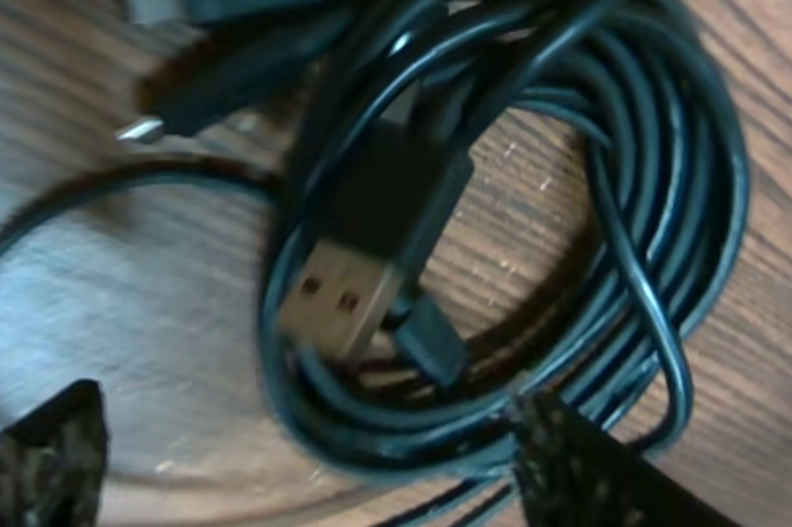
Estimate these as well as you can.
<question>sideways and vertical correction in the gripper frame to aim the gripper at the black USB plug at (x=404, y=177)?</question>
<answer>right 1.4 cm, up 2.8 cm</answer>
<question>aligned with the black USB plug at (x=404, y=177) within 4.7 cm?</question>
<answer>yes</answer>
